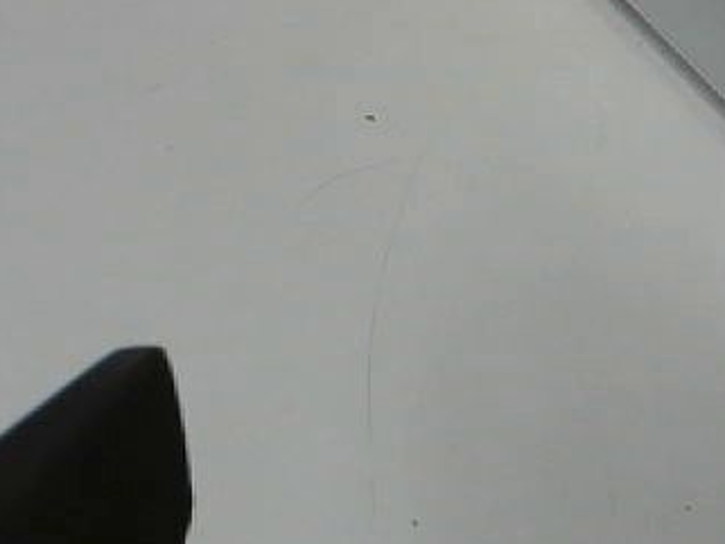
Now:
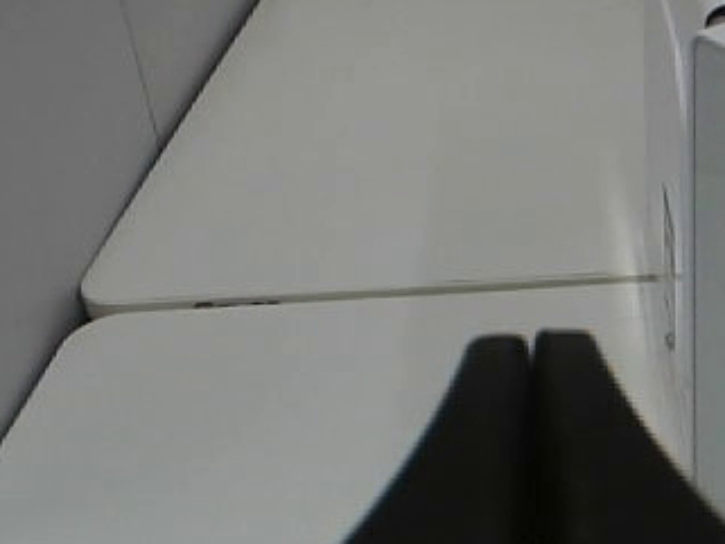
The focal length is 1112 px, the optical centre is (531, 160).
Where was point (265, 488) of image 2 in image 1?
out of view
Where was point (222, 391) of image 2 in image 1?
out of view
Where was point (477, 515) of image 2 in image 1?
on the gripper
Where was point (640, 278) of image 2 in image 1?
out of view
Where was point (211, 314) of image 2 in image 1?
out of view
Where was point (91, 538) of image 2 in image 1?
out of view
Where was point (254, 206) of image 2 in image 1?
out of view
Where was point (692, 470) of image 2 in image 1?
out of view
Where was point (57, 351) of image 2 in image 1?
out of view
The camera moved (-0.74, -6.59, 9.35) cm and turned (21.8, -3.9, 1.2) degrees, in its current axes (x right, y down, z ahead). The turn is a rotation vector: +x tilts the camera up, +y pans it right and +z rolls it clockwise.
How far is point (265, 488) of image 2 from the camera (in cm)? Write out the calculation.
Same point in image 1: out of view, so can't triangulate
Depth ≈ 54.5 cm
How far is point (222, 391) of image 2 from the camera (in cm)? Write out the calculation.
Same point in image 1: out of view, so can't triangulate
Depth ≈ 61.4 cm
